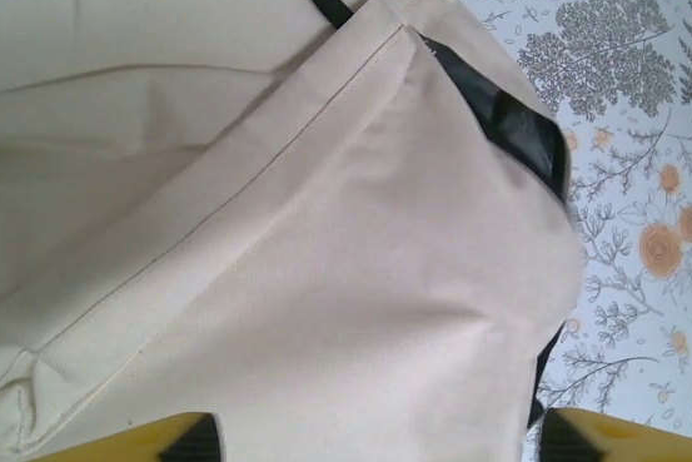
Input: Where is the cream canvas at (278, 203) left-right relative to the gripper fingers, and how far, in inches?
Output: 1.6 inches to the left or so.
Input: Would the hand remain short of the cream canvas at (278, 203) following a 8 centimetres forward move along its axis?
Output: yep
